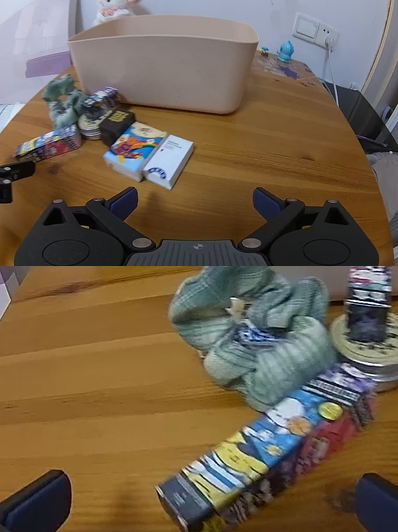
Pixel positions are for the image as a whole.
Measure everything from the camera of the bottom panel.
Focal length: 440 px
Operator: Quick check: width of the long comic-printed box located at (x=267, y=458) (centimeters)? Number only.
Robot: 3.3
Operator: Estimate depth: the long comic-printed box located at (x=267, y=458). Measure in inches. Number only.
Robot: 7.1
